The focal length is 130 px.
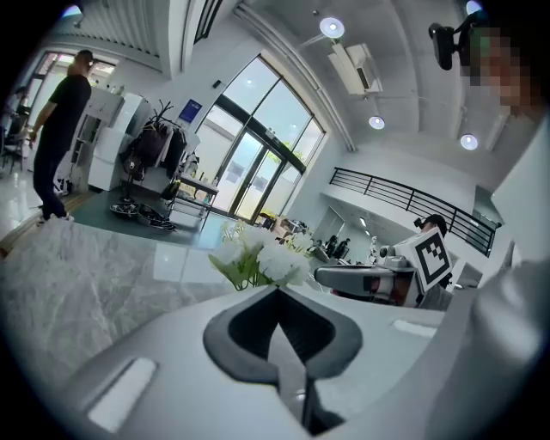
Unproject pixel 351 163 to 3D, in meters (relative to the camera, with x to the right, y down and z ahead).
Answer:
(3.058, -2.412, 4.672)

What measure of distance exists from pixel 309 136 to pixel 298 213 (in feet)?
9.464

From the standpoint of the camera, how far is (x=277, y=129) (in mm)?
3338

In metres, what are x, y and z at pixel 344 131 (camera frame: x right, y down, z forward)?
(2.493, -3.381, 3.919)

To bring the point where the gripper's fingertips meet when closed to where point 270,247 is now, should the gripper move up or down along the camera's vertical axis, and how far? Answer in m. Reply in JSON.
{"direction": "up", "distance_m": 0.025}

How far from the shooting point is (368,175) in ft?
13.296

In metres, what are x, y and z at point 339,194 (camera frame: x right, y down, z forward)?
(2.448, -1.067, 4.703)

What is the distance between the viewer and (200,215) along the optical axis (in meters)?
2.361

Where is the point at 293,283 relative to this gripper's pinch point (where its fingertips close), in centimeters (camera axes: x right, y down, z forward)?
(1.1, 1.8, 3.3)

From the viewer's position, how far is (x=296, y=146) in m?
3.938

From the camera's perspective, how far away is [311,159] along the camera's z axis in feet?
14.576

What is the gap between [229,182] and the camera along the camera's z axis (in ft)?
10.832

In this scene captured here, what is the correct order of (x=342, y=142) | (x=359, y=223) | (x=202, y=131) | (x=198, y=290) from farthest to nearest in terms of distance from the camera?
(x=359, y=223)
(x=342, y=142)
(x=202, y=131)
(x=198, y=290)

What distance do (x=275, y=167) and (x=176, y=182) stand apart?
2767mm

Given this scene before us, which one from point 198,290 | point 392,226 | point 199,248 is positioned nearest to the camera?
point 198,290

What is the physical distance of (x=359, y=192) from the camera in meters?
4.195

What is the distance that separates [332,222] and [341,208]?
1085 millimetres

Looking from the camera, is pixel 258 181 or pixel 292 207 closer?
pixel 258 181

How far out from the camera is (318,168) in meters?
4.521

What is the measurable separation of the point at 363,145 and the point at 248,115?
4673 mm

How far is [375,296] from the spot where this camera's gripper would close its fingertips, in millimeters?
132

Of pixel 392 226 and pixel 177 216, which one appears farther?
pixel 392 226

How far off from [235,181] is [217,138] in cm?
119.3

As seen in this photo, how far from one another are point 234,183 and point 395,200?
16.502 ft

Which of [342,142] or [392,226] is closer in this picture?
[392,226]

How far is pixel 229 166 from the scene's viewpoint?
10.240 feet

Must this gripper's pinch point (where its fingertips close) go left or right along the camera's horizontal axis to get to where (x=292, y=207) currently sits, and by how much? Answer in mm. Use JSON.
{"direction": "right", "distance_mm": 555}
